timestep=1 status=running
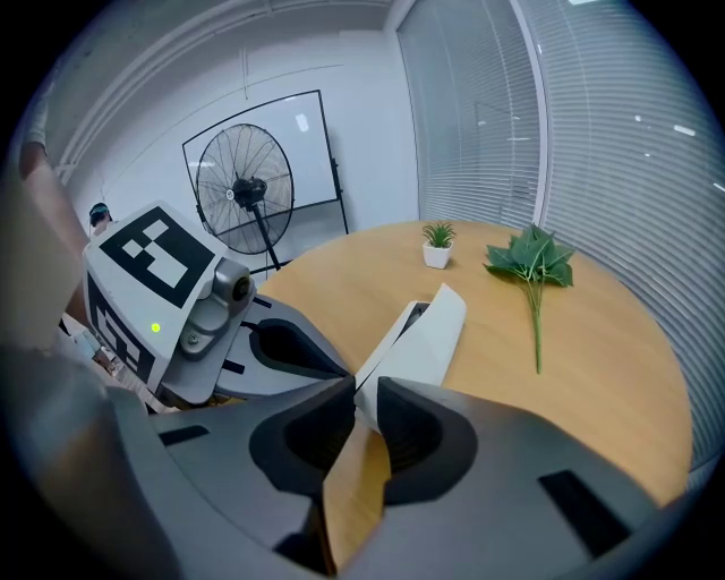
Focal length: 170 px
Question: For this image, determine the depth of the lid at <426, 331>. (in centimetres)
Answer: 16 cm.

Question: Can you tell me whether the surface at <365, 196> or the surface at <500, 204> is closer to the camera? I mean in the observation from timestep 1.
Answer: The surface at <500, 204>.

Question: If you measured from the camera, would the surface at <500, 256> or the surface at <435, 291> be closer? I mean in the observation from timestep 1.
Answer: The surface at <435, 291>.

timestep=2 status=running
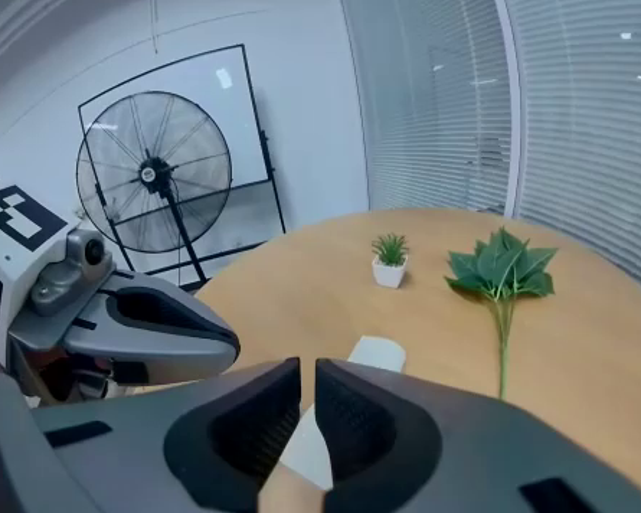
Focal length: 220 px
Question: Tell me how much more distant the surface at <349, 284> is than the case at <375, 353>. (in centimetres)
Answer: 16 cm.

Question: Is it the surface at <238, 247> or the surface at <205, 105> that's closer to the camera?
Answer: The surface at <205, 105>.

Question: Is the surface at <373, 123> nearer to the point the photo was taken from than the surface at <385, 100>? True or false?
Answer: False.

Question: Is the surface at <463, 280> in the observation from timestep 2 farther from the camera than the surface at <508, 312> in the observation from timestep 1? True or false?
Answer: True.

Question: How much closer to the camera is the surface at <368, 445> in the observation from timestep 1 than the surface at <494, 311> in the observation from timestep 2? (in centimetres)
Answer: 18 cm.

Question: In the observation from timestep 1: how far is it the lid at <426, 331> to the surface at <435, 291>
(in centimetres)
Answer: 15 cm.

